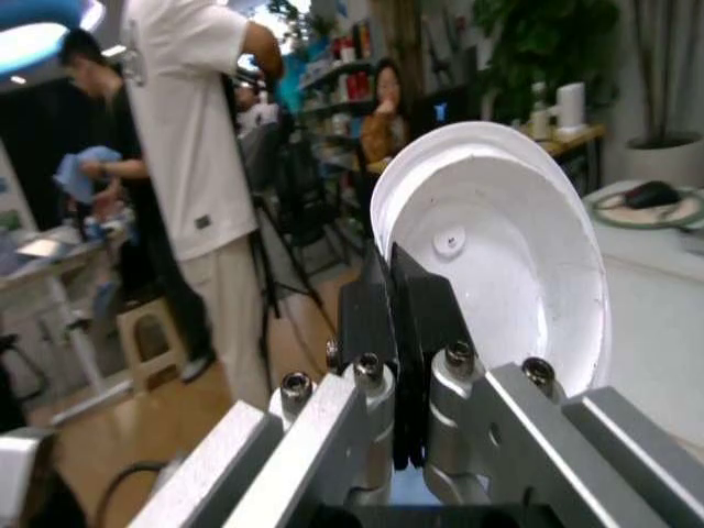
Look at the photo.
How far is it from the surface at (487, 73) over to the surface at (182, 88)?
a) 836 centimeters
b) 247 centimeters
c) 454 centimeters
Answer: b)
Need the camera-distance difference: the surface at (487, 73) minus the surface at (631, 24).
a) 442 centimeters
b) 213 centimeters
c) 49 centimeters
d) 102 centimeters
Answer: c)
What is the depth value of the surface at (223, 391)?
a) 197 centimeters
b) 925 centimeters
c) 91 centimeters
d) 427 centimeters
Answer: a)
